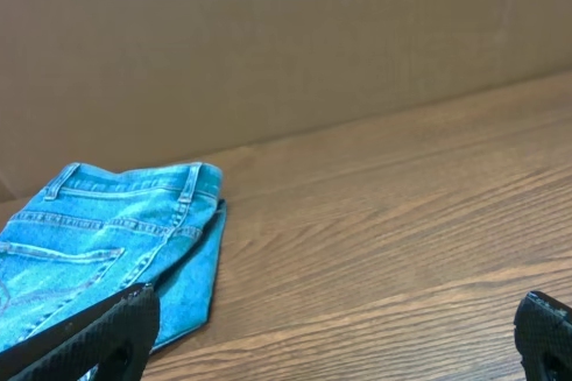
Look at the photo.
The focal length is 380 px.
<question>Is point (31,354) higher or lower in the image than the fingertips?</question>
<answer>Lower</answer>
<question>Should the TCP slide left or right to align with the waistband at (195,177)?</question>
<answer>Left</answer>
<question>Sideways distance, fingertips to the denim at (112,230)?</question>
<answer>0.227 metres to the left</answer>
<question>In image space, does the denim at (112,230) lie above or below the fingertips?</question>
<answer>Above</answer>
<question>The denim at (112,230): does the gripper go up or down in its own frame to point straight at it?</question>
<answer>Down</answer>
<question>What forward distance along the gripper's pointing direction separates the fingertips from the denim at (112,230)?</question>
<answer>Approx. 0.239 metres</answer>
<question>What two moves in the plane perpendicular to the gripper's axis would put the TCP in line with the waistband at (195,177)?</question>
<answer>0.157 metres to the left, then 0.112 metres down</answer>
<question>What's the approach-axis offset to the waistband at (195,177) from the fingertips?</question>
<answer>Approx. 0.292 metres</answer>
